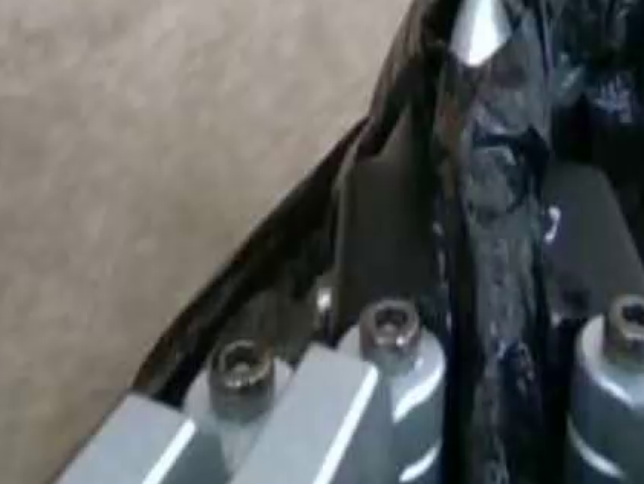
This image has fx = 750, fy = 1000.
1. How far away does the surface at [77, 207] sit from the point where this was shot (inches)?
Around 14.0 inches.
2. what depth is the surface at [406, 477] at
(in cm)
9.0 centimetres, roughly.
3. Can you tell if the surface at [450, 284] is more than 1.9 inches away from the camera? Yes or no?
yes
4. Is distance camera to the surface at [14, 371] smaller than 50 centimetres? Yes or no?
yes
